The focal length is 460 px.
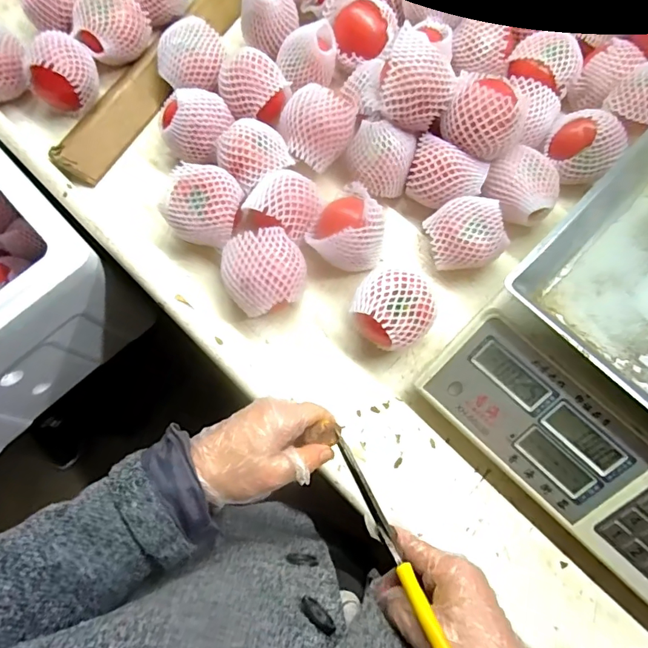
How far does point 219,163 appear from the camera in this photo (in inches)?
20.94

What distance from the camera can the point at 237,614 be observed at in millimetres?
228

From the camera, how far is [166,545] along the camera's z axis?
1.009ft

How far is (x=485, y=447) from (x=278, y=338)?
245 mm

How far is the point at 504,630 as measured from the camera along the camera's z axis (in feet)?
0.968

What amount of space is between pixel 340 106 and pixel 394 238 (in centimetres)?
16.0

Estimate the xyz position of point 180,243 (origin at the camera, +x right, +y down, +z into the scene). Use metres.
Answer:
(-0.170, -0.096, 0.544)

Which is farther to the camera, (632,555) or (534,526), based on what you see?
(534,526)

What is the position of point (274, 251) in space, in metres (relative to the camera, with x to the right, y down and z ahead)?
(-0.051, -0.074, 0.471)

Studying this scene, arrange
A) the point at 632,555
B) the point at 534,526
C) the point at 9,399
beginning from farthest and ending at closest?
1. the point at 9,399
2. the point at 534,526
3. the point at 632,555

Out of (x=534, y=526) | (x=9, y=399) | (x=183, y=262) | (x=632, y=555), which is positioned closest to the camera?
(x=632, y=555)

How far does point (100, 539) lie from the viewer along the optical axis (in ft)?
0.958

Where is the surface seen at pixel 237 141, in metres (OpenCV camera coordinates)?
(-0.097, -0.203, 0.510)

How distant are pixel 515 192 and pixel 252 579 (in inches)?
17.60

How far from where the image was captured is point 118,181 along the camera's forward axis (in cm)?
56.6

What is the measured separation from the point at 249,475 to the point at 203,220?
0.286 meters

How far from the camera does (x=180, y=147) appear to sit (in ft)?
1.750

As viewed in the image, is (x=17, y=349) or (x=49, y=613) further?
(x=17, y=349)

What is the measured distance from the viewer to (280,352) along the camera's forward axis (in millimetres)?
516

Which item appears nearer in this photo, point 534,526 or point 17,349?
point 534,526

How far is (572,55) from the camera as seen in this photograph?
0.541 metres

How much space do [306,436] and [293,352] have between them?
16.7cm

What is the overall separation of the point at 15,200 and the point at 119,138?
0.142m
